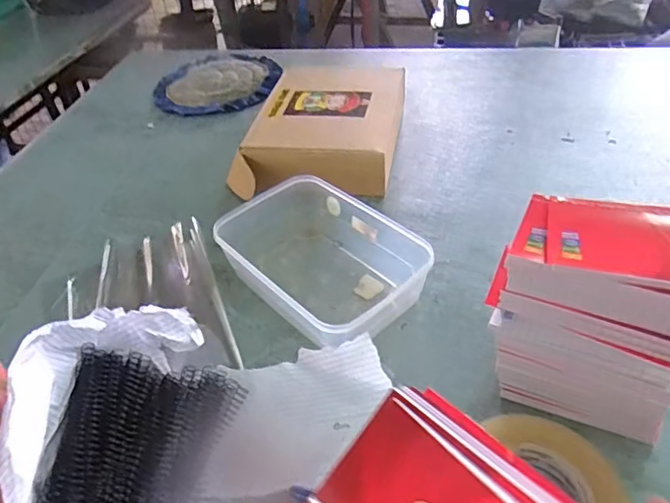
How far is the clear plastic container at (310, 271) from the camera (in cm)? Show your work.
Edges: (257, 194), (396, 319)
Actual span ≈ 21.4 cm
Span in pixels = √((396 - 257)² + (319 - 194)²) = 187 px
Focal length ≈ 530 px
Distance from the camera = focal length · actual span / span in pixels = 530 · 21.4 / 187 = 60.7 cm
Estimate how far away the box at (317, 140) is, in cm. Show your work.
Edges: (242, 139), (398, 139)
Actual span ≈ 24.5 cm
Span in pixels = 398 - 242 = 156 px
Distance from the camera = focal length · actual span / span in pixels = 530 · 24.5 / 156 = 83.2 cm
